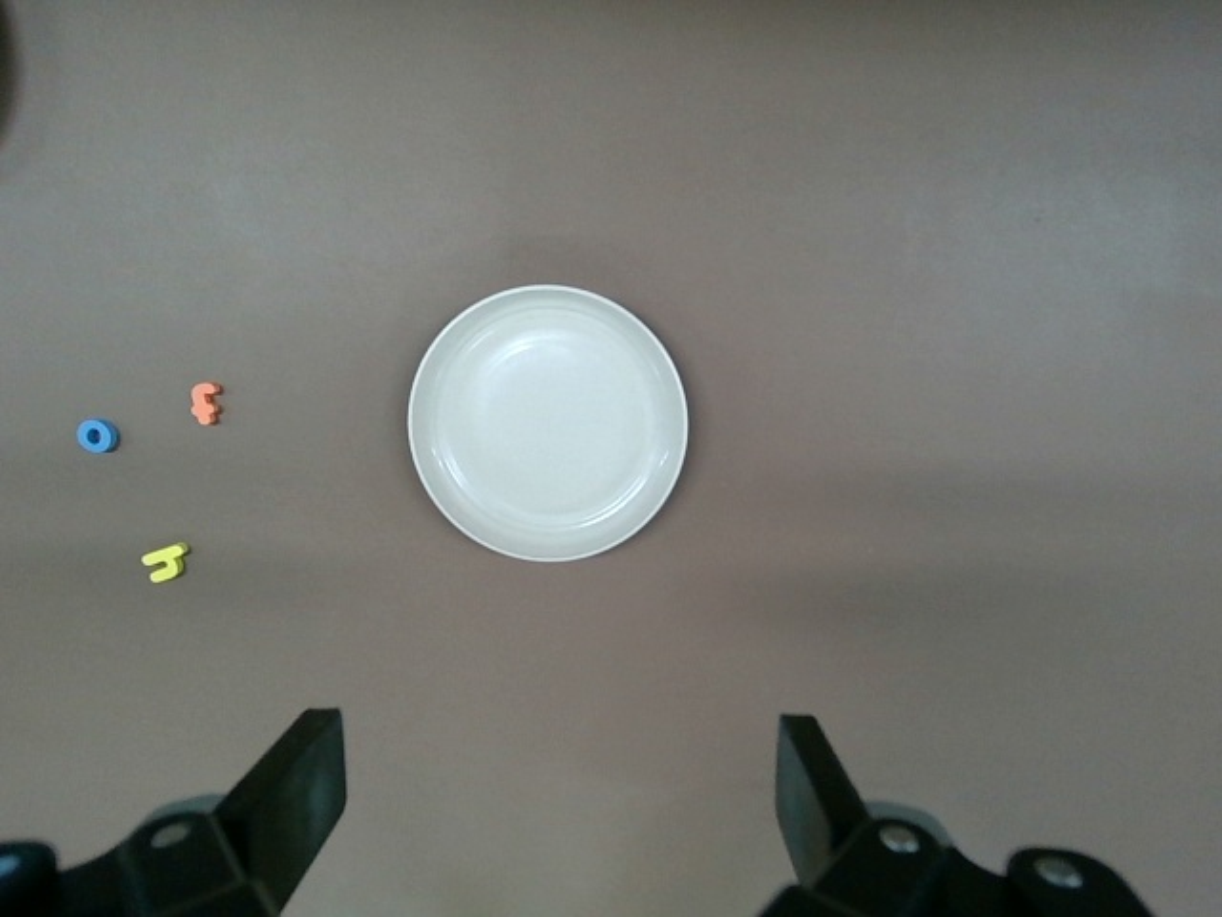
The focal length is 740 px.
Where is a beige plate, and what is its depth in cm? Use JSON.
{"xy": [548, 423], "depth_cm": 54.4}
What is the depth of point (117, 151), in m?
0.52
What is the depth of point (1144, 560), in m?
0.56
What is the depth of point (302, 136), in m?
0.51
